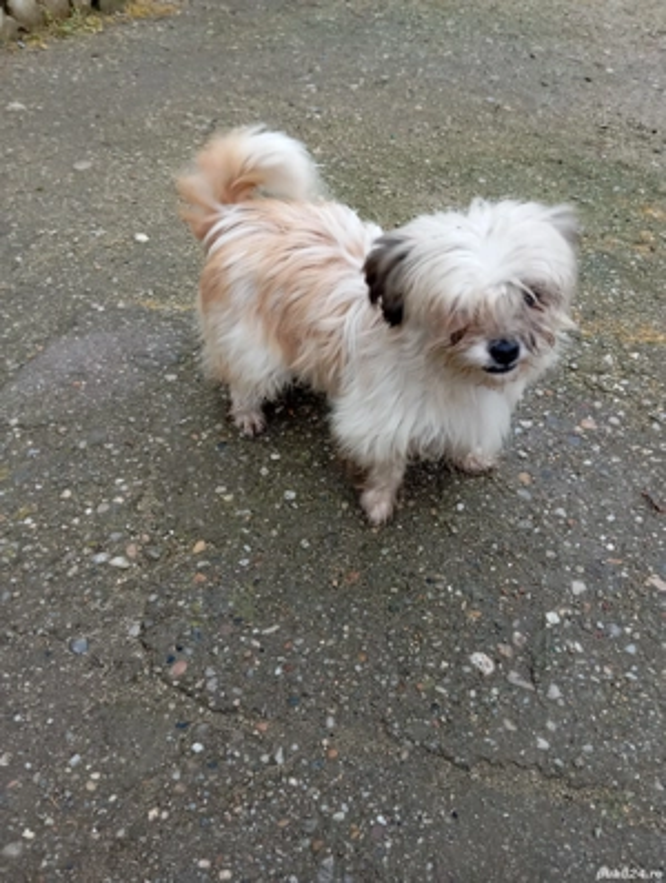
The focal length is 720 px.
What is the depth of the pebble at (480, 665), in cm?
82.2
